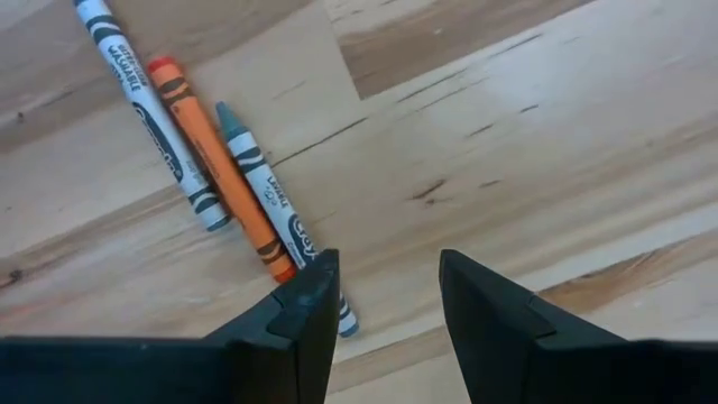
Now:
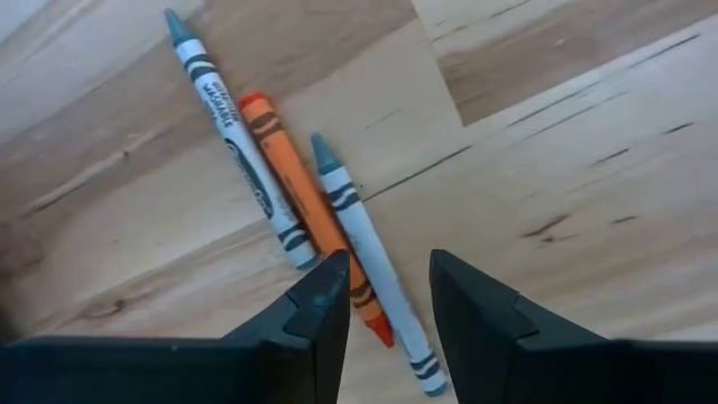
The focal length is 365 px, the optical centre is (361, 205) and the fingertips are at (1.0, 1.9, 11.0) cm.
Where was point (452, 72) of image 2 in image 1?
[350, 50]
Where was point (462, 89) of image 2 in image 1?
[359, 66]
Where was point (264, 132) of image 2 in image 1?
[174, 97]
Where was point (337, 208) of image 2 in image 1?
[245, 171]
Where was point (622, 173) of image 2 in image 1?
[488, 144]
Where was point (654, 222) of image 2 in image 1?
[514, 185]
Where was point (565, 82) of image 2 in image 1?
[443, 66]
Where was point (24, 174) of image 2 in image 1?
out of view
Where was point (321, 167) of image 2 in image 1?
[226, 133]
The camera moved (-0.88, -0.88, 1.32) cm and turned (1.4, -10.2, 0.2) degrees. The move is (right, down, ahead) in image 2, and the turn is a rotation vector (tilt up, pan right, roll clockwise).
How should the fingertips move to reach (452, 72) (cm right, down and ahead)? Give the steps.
Match in image 1: (350, 50)
Lens distortion: small
Corrected for the turn = (350, 50) rotated by (-1.4, 10.2, -0.2) degrees = (415, 59)
Parallax in x = 415 − 452 = -37 px
Pixels from centre = 415 − 361 = 54 px
Depth = (focal length × move right − pixels from centre × move ahead) ÷ parallax = (365 × (-0.88) − 54 × 1.32) ÷ (-37) = (-321.2 − 71.28) ÷ (-37) = -392.48 ÷ (-37) = 10.6 cm
Right of the camera = (x − centre x) × depth ÷ focal length = (452 − 361) × 10.6 ÷ 365 = 2.6 cm
Down from the camera = (y − centre y) × depth ÷ focal length = (72 − 205) × 10.6 ÷ 365 = -3.9 cm
From the fingertips = (right, down, depth) − fingertips = (2.6, -3.9, 10.6) − (1.0, 1.9, 11.0) = (1.6, -5.8, -0.4) cm
Between the fingers? no
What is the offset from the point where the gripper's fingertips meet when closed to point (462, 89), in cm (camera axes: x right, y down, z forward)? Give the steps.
Match in image 1: (359, 66)
Lens distortion: small
Corrected for the turn = (359, 66) rotated by (-1.4, 10.2, -0.2) degrees = (424, 74)
Parallax in x = 424 − 462 = -38 px
Pixels from centre = 424 − 361 = 63 px
Depth = (focal length × move right − pixels from centre × move ahead) ÷ parallax = (365 × (-0.88) − 63 × 1.32) ÷ (-38) = (-321.2 − 83.16) ÷ (-38) = -404.36 ÷ (-38) = 10.6 cm
Right of the camera = (x − centre x) × depth ÷ focal length = (462 − 361) × 10.6 ÷ 365 = 2.9 cm
Down from the camera = (y − centre y) × depth ÷ focal length = (89 − 205) × 10.6 ÷ 365 = -3.4 cm
From the fingertips = (right, down, depth) − fingertips = (2.9, -3.4, 10.6) − (1.0, 1.9, 11.0) = (1.9, -5.3, -0.4) cm
Between the fingers? no
